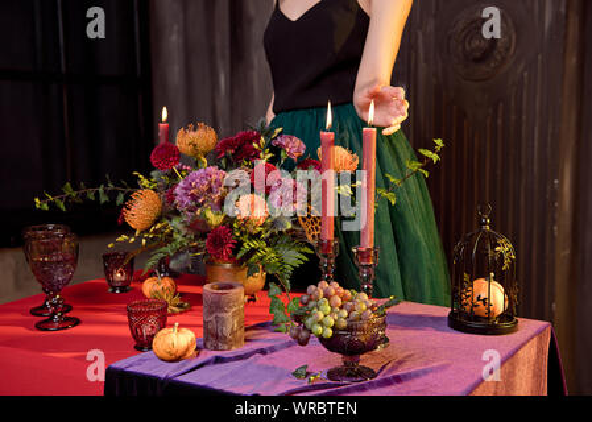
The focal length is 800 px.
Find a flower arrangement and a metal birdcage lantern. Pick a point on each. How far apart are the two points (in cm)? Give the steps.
Flower arrangement: pixel (228, 199), depth ≈ 181.5 cm
Metal birdcage lantern: pixel (484, 281), depth ≈ 170.1 cm
Gap in the image plane ≈ 57.8 cm
Depth gap = 181.5 - 170.1 = 11.4 cm
Straight-line distance = √(gap in the image plane² + depth gap²) = √(57.8² + 11.4²) = 58.9 cm
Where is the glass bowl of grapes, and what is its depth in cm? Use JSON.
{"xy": [342, 326], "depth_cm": 140.2}
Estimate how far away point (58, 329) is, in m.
1.771
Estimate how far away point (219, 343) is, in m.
1.554
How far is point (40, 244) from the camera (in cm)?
185.4
